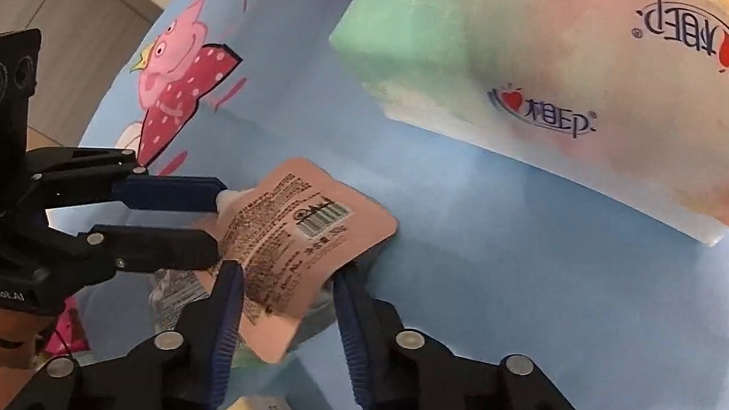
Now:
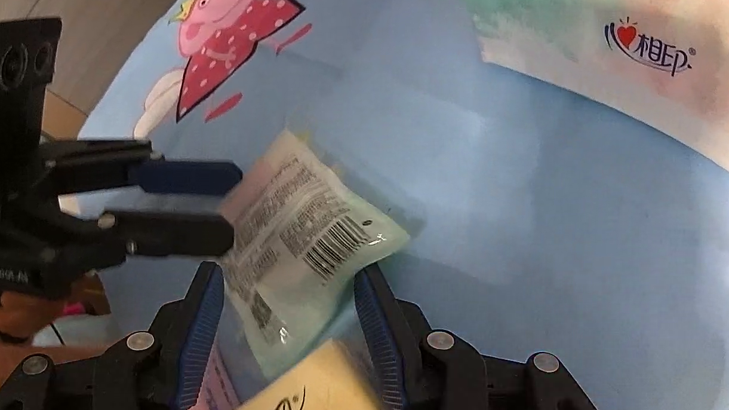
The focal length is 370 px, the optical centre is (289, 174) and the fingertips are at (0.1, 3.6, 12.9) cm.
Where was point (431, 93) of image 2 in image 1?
[343, 152]
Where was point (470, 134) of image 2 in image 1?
[379, 191]
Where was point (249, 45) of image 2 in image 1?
[193, 102]
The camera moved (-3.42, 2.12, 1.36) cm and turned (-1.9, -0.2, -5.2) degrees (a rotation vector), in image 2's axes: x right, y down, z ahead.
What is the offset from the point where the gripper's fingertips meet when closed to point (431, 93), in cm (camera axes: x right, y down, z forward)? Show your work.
In image 1: (343, 152)
Lens distortion: too large to triangulate
Depth by eye ≈ 13.6 cm
Right of the camera ≈ 5.6 cm
Down from the camera ≈ -3.2 cm
From the fingertips = (right, down, depth) - fingertips = (5.6, -3.2, 13.6) - (0.1, 3.6, 12.9) = (5.5, -6.8, 0.7) cm
If I closed now, would that point be between the fingertips? no
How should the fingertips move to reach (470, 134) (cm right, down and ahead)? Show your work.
In image 1: (379, 191)
Lens distortion: too large to triangulate
Depth by eye ≈ 11.8 cm
Right of the camera ≈ 6.3 cm
Down from the camera ≈ -1.4 cm
From the fingertips = (right, down, depth) - fingertips = (6.3, -1.4, 11.8) - (0.1, 3.6, 12.9) = (6.2, -5.0, -1.1) cm
If I closed now, would that point be between the fingertips? no
